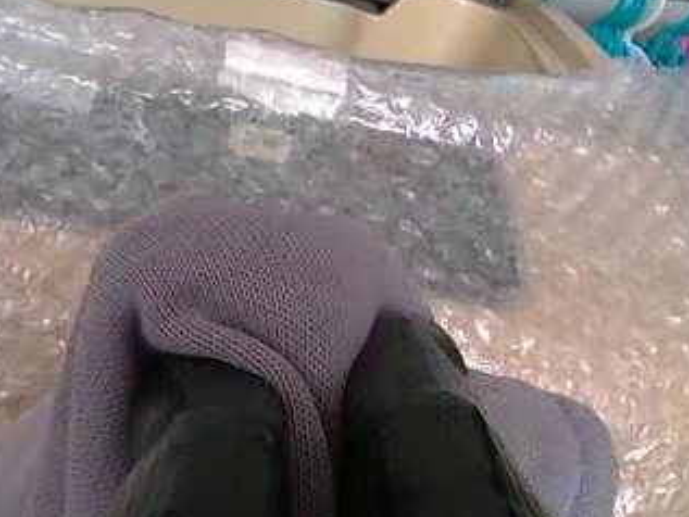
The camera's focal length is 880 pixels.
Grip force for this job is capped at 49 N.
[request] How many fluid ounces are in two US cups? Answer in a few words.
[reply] 16 US fluid ounces
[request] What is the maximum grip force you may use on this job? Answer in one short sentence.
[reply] The grip force may be at most 49 N.
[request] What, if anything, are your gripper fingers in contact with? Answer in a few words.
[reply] A greyish-purple knitted fabric
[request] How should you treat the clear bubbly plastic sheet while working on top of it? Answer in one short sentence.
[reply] Move gently over it and avoid pressing hard, so it doesn't snag, shift or tear.
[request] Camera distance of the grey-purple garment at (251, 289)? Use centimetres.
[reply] ~8.4 cm
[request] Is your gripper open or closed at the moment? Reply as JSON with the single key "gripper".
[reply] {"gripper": "closed"}
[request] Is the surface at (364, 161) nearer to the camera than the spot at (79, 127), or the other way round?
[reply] the spot at (79, 127)
